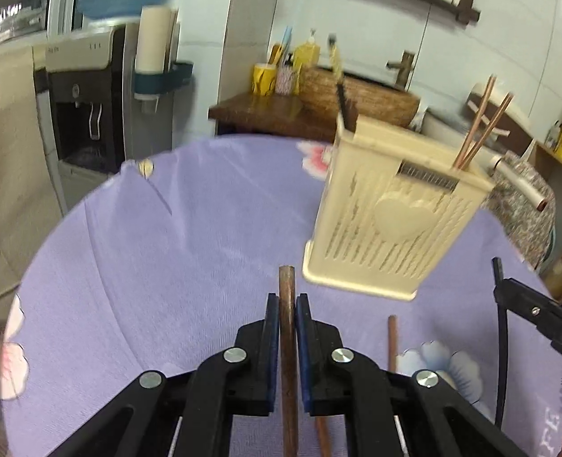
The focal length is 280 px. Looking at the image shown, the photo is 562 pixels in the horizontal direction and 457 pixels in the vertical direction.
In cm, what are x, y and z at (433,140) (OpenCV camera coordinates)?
(42.1, -24.6, 65.3)

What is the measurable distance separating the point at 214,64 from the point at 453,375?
869 millimetres

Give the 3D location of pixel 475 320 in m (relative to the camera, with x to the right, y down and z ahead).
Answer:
(0.232, 0.109, 0.256)

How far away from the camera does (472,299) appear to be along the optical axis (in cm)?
28.1

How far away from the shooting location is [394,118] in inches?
25.99

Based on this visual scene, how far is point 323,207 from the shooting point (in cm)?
23.8

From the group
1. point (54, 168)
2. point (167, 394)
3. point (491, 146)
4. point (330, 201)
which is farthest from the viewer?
point (54, 168)

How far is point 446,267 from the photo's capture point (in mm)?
324

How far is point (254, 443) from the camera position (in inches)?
5.86

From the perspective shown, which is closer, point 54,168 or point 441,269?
point 441,269

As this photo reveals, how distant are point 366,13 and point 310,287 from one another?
1.061 m

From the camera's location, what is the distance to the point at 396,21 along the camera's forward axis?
0.765 metres

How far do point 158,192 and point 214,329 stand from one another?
215 millimetres

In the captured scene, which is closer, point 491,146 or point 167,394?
point 167,394

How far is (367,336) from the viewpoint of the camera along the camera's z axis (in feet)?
0.770

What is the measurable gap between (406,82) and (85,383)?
3.761 feet

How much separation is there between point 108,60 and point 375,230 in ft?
2.120

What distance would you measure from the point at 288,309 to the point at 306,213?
0.835 ft

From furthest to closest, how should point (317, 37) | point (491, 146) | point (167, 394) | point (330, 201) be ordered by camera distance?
point (317, 37), point (491, 146), point (330, 201), point (167, 394)

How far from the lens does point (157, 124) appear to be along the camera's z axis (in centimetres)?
74.9

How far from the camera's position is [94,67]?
0.457m

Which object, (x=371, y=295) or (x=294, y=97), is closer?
(x=371, y=295)

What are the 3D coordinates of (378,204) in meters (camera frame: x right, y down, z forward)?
(0.078, -0.019, 0.210)
